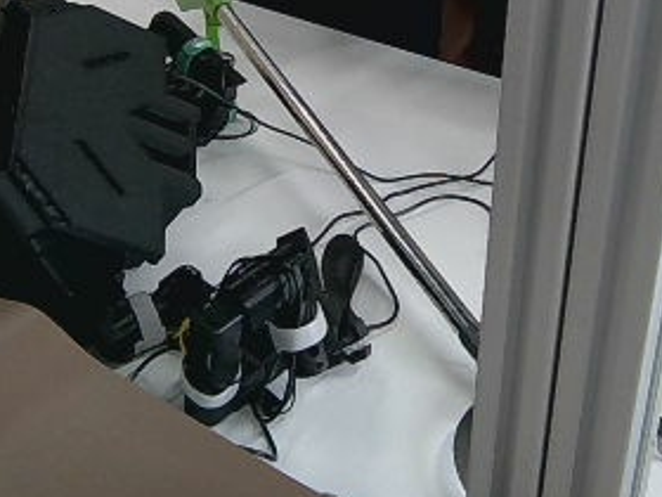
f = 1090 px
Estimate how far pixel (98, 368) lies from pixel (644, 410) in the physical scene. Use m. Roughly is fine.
0.35 metres or so.

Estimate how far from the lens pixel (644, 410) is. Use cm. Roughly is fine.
Maybe 39 centimetres.

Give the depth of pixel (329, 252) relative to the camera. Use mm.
That's 883 millimetres.

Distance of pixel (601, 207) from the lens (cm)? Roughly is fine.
35 centimetres from the camera.

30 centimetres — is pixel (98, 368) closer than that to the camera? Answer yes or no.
No

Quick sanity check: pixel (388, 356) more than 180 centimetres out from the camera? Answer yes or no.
No

